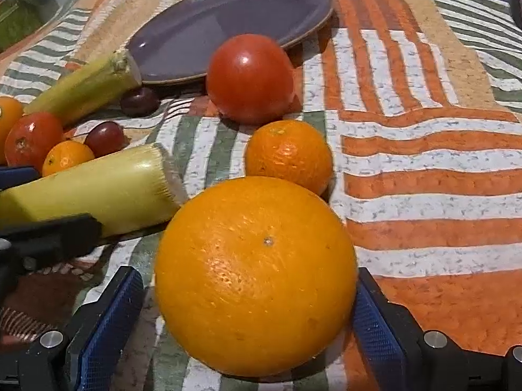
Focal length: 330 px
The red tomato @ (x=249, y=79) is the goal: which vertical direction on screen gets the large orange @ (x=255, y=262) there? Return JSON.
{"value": "up"}
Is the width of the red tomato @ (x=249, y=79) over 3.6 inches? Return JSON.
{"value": false}
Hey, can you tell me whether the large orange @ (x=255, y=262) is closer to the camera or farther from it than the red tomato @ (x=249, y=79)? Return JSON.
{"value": "closer"}
